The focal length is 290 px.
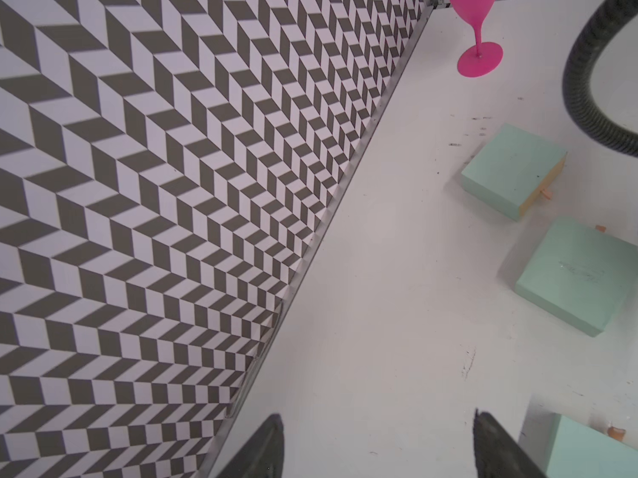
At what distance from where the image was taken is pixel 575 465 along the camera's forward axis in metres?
0.215

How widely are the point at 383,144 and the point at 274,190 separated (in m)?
0.207

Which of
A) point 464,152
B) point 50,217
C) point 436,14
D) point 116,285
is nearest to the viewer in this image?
point 50,217

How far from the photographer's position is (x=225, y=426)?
0.454 metres

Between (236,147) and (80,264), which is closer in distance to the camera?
(80,264)

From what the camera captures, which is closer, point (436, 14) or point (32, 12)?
point (32, 12)

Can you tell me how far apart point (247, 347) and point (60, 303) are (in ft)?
0.795

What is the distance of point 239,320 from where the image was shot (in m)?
0.457

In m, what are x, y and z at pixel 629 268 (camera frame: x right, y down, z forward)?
(0.296, 0.026, 0.238)

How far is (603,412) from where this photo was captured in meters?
0.234

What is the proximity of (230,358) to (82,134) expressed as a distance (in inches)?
12.81

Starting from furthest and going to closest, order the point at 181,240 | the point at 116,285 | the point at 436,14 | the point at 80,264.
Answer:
the point at 436,14 → the point at 181,240 → the point at 116,285 → the point at 80,264

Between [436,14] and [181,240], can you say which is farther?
[436,14]

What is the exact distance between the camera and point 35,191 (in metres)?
0.271

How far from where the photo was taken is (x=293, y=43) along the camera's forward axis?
40.6 centimetres

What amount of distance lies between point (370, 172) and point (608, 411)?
405 millimetres

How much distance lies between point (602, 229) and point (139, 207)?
0.505 m

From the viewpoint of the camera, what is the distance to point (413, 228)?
1.320 feet

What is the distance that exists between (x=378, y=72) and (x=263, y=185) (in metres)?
0.310

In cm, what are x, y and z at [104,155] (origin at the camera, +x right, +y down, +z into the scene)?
(-19.7, -7.2, 29.5)

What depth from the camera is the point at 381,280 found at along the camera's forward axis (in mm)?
400

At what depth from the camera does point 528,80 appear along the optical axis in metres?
0.397

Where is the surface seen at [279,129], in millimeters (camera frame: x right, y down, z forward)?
(-53, -147, 425)
